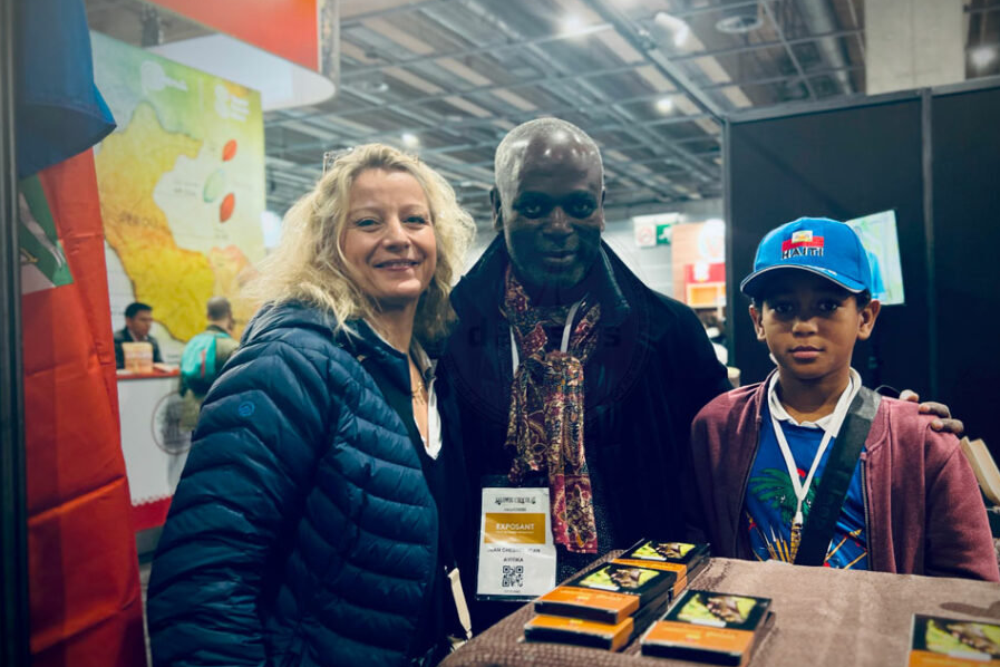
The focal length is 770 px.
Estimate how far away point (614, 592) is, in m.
0.956
